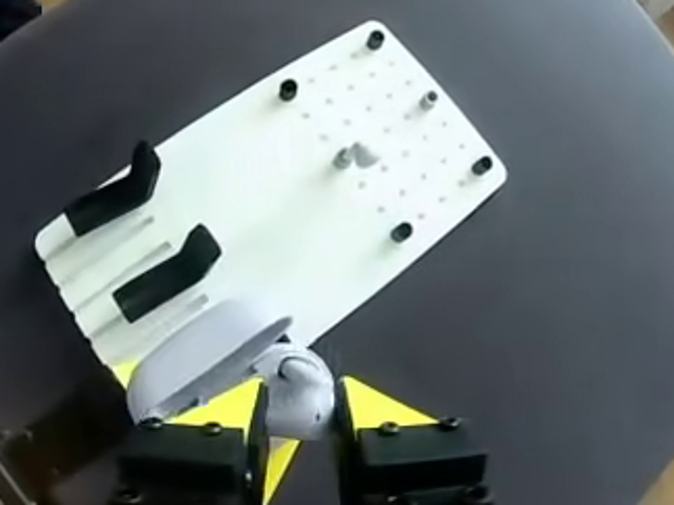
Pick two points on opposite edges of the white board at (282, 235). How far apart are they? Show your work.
True size: about 15.9 cm
Edge pixels: (199, 119), (341, 317)
Size in pixels = sqrt((341 - 199)^2 + (317 - 119)^2) = 244 px
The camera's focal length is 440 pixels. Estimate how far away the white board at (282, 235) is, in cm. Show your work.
Distance = focal length * true size / size in pixels = 440 * 15.9 / 244 = 28.7 cm
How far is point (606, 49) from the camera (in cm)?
36.1
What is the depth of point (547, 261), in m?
0.30
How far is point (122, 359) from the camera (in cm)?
24.3
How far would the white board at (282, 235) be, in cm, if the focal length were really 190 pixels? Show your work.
Distance = focal length * true size / size in pixels = 190 * 15.9 / 244 = 12.4 cm
